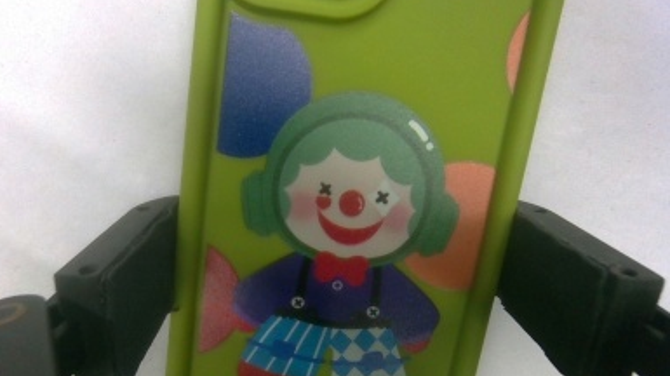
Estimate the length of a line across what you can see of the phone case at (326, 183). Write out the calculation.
Actual size ≈ 6.9 cm
Opposite edges: (182, 171), (515, 199)
Size in the image = √((515 − 182)² + (199 − 171)²) = 334 px
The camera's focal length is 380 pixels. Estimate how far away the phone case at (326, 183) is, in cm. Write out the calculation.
Distance = focal length × actual size ÷ size in the image = 380 × 6.9 ÷ 334 = 7.9 cm
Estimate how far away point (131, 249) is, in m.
0.066
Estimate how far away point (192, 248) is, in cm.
8.1
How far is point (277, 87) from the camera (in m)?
0.075
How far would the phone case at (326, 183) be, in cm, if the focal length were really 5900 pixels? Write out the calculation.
Distance = focal length × actual size ÷ size in the image = 5900 × 6.9 ÷ 334 = 121.9 cm
